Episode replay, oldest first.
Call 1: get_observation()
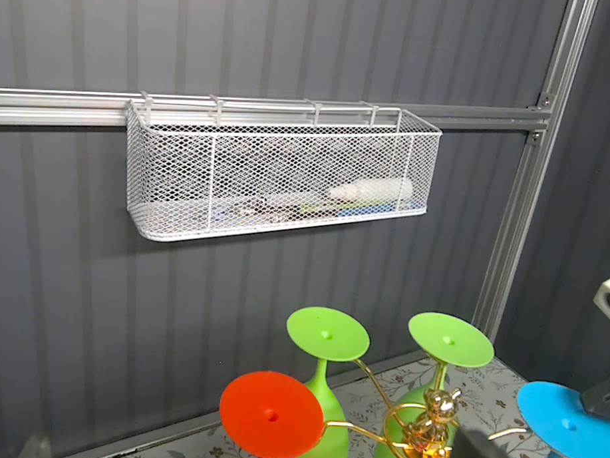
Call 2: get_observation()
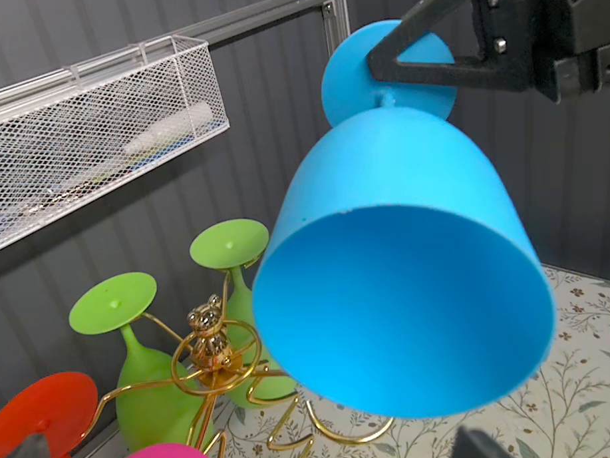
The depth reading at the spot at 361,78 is 25.5 cm.
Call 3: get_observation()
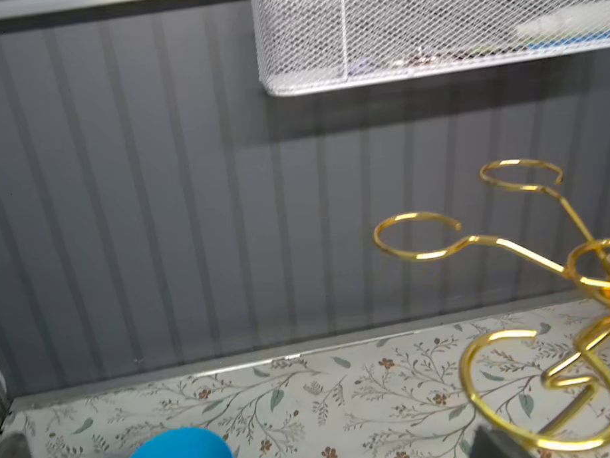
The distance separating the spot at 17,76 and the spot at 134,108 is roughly 12.6 cm.
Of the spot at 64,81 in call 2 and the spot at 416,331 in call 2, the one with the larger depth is the spot at 64,81 in call 2.
